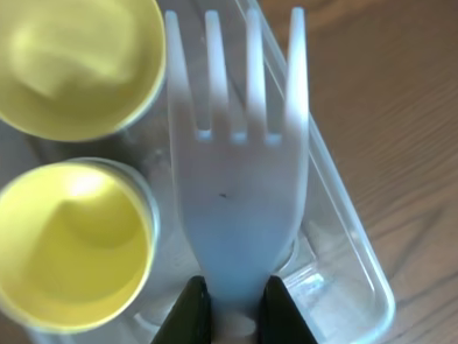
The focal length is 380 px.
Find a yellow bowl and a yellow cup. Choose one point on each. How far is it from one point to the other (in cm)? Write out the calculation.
Yellow bowl: pixel (61, 53), depth ≈ 26.3 cm
Yellow cup: pixel (69, 225), depth ≈ 23.9 cm
Difference in the image plane ≈ 11.8 cm
Depth difference = 26.3 − 23.9 = 2.4 cm
Total distance = √(difference in the image plane² + depth difference²) = √(11.8² + 2.4²) = 12.0 cm
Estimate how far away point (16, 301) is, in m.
0.171
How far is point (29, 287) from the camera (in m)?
0.180
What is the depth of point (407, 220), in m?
0.329
